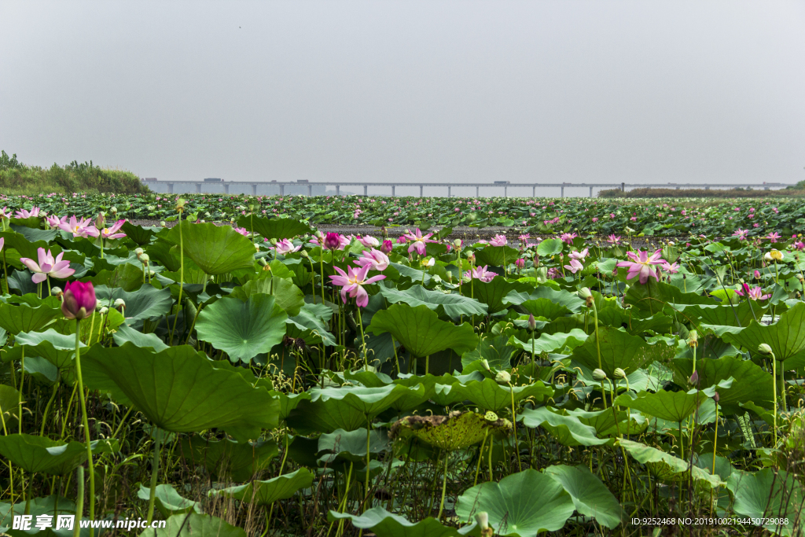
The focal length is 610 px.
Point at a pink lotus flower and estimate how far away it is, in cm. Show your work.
Position in the image: (355, 283)
Opposite edges: (330, 276), (383, 278)
Span in the image = √((383 − 330)² + (278 − 276)²) = 53 px
Physical span ≈ 23.3 cm
Distance = focal length × physical span ÷ span in the image = 610 × 23.3 ÷ 53 = 268.2 cm
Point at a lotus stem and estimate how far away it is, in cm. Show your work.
Position in the image: (154, 473)
Opposite edges: (148, 525), (159, 428)
Span in the image = √((159 − 148)² + (525 − 428)²) = 98 px
Physical span ≈ 24.6 cm
Distance = focal length × physical span ÷ span in the image = 610 × 24.6 ÷ 98 = 153.1 cm
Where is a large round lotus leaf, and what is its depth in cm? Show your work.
Position in the image: (179, 389)
Opposite edges: (81, 360), (276, 417)
Span in the image = √((276 − 81)² + (417 − 360)²) = 203 px
Physical span ≈ 50.0 cm
Distance = focal length × physical span ÷ span in the image = 610 × 50.0 ÷ 203 = 150.2 cm
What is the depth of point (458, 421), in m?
1.69
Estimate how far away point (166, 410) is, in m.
1.54
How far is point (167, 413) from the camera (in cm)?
154.9
